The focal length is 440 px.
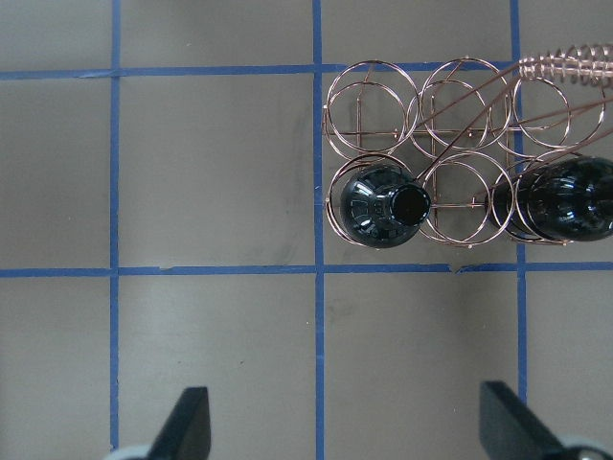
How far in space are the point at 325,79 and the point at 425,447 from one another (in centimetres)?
45.2

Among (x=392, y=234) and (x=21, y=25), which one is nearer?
(x=392, y=234)

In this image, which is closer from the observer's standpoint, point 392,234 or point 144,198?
point 392,234

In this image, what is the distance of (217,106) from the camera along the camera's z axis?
1.737 feet

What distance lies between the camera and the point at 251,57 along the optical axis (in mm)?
529

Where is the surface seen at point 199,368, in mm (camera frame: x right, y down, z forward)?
(-134, 168, 526)

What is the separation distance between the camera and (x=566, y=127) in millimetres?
520

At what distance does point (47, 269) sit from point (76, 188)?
10.4 cm

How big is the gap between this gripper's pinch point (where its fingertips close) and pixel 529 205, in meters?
0.311

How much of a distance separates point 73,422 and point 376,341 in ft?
1.232

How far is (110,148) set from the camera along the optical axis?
20.88 inches

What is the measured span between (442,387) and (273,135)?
0.359 metres

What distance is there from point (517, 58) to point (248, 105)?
0.325 metres

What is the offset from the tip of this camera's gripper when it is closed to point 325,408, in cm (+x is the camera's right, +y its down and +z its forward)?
(0.4, 15.5, 36.4)

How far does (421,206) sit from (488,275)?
297 millimetres

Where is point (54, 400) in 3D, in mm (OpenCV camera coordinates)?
(-310, 207, 528)

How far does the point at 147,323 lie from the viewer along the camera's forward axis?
52.8cm

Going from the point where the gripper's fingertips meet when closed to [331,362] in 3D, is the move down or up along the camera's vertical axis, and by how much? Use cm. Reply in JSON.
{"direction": "down", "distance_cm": 10.0}

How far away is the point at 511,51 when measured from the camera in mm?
525

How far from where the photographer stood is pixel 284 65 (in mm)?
529

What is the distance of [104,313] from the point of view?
528 millimetres

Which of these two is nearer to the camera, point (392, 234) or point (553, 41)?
point (392, 234)

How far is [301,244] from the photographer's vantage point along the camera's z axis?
526 millimetres

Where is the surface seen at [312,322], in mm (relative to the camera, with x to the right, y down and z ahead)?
(0, 113, 525)

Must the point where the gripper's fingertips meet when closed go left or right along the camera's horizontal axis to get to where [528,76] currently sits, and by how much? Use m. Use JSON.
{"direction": "right", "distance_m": 0.093}
